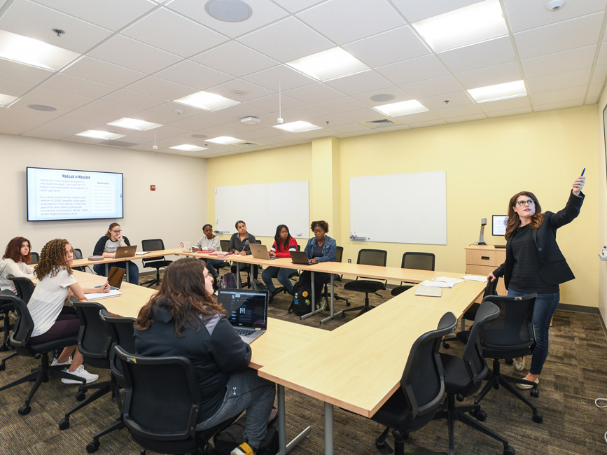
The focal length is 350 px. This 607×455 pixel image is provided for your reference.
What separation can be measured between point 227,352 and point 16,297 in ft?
6.72

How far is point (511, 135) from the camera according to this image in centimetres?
527

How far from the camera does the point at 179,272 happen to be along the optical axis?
5.90 feet

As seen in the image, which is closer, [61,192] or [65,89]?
[65,89]

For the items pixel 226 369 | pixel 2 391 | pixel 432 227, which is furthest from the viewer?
pixel 432 227

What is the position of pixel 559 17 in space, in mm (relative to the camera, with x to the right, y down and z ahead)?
(1960, -1606, 2617)

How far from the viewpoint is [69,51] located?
329 centimetres

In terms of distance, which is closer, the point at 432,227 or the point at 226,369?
the point at 226,369

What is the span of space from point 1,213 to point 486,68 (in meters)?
7.94

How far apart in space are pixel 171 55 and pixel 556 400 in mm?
4362

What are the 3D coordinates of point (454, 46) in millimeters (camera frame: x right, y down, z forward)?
(1361, -1631, 3119)

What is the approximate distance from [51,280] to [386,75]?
3693 millimetres

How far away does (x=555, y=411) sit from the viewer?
2490 millimetres

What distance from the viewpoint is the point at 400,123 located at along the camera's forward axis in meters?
5.81

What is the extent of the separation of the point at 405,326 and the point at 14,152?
24.8ft

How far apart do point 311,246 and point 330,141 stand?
102 inches

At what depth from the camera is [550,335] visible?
3994 millimetres

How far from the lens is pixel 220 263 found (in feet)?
22.3

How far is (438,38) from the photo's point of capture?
3048mm

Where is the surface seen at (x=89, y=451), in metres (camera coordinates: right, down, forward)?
(-1.32, 1.39, 2.24)

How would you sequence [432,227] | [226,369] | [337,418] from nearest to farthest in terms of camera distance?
[226,369] < [337,418] < [432,227]

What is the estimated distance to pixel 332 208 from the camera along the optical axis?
6.99 metres

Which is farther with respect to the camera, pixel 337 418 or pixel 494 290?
pixel 494 290
